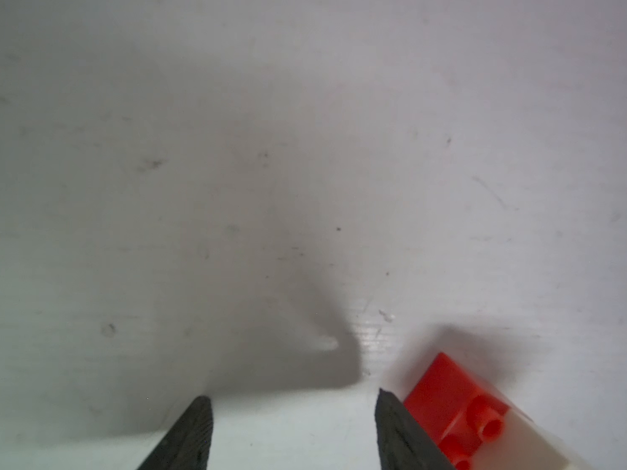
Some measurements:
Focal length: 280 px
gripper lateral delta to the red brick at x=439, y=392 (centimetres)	right: 5.0
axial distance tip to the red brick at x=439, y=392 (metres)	0.006
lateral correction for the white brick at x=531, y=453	right
